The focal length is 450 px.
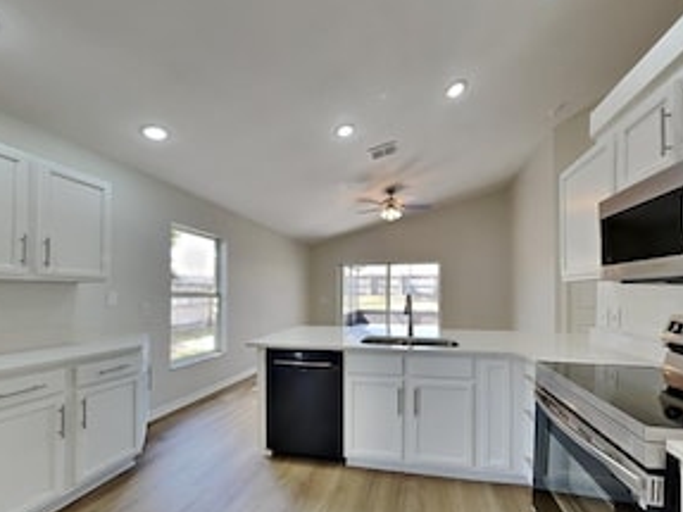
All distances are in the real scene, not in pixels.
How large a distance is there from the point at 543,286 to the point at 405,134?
94.2 inches

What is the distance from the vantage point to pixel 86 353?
2641mm

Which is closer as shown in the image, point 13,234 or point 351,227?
point 13,234

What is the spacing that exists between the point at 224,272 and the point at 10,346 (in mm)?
2811

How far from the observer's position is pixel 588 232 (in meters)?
2.24

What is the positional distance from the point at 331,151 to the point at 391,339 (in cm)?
167

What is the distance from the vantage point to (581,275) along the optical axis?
2252mm

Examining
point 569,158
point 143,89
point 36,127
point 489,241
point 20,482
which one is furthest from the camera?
point 489,241

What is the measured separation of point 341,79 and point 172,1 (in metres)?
1.00

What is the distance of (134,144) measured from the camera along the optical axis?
11.3 feet

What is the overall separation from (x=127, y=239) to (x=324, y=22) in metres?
2.61

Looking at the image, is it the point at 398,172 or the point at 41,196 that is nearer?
the point at 41,196

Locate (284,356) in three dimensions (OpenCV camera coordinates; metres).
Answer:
(-0.37, 0.73, 3.15)

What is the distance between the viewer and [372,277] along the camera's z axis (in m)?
8.10

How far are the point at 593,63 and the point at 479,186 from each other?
3431 mm

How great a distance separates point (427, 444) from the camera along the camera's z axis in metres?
2.72

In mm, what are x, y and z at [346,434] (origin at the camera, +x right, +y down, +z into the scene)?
(58, 1231, 2945)

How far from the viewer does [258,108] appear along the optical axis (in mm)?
2979

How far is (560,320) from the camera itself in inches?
172

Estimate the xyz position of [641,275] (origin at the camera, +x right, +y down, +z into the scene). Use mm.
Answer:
(1105, 82, 1582)

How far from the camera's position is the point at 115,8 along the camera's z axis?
2.04 meters

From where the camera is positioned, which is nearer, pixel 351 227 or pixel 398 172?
pixel 398 172

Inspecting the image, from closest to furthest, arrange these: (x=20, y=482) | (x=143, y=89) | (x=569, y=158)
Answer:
(x=20, y=482) → (x=143, y=89) → (x=569, y=158)
